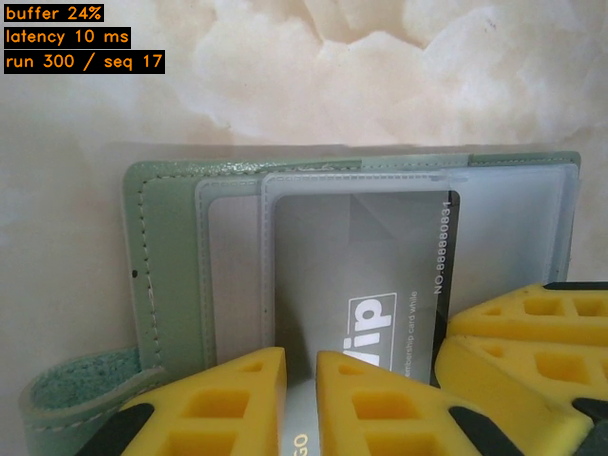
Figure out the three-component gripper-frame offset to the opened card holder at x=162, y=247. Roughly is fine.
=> Left by 3 cm, up by 3 cm and back by 0 cm
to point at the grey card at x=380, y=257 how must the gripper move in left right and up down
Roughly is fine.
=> Right by 2 cm and up by 2 cm
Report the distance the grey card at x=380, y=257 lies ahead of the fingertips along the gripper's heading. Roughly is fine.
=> Roughly 2 cm
